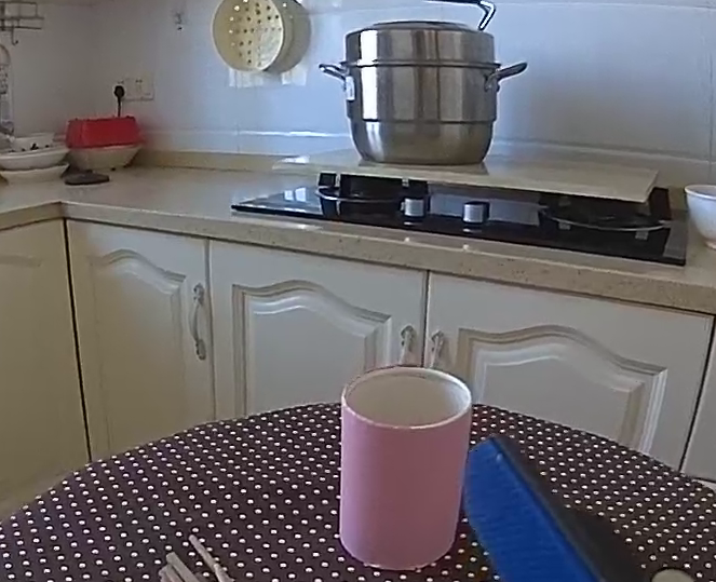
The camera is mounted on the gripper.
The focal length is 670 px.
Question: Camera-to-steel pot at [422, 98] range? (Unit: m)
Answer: 1.077

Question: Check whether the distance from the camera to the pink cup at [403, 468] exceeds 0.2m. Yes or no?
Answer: Yes

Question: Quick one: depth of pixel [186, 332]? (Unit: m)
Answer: 1.186

